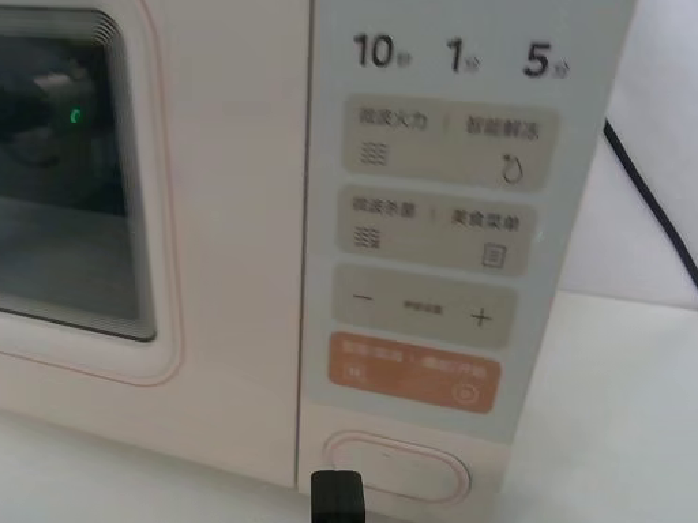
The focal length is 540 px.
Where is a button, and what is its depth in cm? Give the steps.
Location: (400, 467)
Opposite edges: (327, 452), (469, 485)
Size in pixels = √((469 − 327)² + (485 − 452)²) = 146 px
Real size ≈ 5.6 cm
Distance = focal length × real size / size in pixels = 540 × 5.6 / 146 = 20.7 cm
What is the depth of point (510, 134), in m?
0.145
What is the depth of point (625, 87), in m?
0.384
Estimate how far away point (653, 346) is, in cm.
38.5
